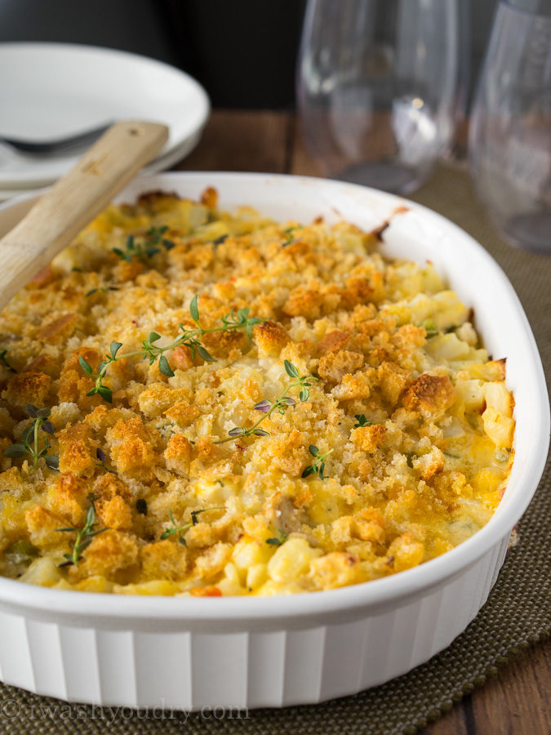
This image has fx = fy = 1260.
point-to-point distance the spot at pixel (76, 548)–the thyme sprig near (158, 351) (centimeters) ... 10.9
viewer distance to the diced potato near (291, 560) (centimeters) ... 44.2
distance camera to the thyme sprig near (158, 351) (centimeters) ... 53.0
